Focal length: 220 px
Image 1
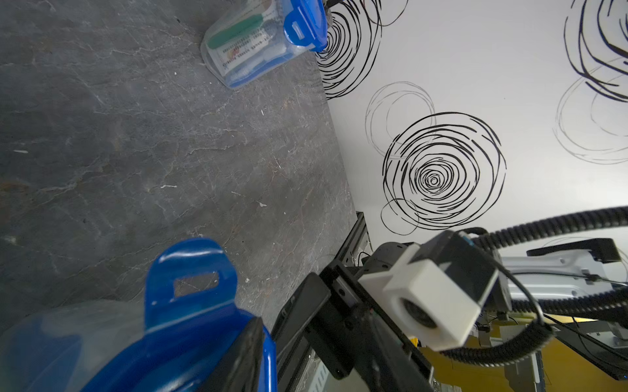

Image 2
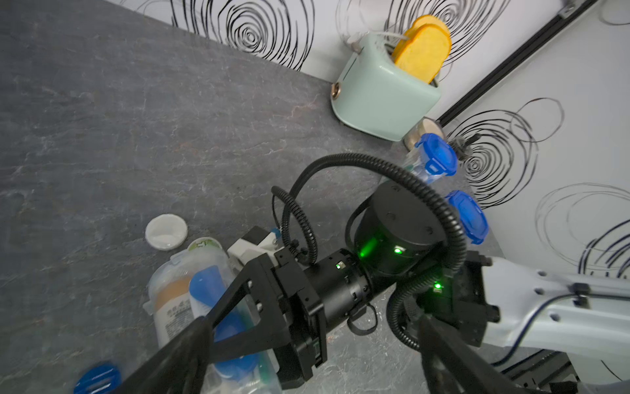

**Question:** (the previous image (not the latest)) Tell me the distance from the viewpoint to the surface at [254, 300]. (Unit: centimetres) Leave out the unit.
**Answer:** 28.9

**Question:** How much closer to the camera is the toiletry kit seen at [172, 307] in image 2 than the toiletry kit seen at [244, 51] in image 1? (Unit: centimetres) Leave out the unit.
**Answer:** 7.2

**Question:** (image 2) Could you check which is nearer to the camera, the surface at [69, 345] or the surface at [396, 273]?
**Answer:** surface at [396, 273]

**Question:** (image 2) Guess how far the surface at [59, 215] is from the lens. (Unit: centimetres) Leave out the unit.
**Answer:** 25.3

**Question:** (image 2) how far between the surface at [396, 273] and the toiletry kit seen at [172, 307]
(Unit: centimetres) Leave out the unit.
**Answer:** 19.2

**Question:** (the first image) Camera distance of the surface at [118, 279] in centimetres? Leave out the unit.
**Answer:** 17.3

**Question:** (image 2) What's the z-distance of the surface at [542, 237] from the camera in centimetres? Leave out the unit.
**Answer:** 61.8

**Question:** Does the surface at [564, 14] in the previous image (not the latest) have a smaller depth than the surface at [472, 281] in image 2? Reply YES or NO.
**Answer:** NO

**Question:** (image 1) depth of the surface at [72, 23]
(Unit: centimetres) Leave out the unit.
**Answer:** 17.6

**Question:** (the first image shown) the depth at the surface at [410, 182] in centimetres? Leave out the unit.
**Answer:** 67.7

